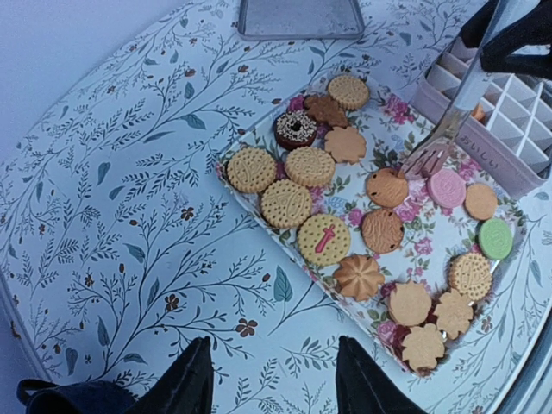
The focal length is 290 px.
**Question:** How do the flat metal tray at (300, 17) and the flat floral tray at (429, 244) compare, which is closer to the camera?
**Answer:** flat floral tray

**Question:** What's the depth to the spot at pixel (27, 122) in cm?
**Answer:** 35.6

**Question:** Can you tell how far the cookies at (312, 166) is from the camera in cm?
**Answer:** 27.4

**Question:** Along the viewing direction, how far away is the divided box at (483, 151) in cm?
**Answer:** 25.6

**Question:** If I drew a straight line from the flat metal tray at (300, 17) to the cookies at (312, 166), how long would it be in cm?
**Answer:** 26.9

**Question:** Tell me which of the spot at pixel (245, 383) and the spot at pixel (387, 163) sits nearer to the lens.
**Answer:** spot at pixel (245, 383)

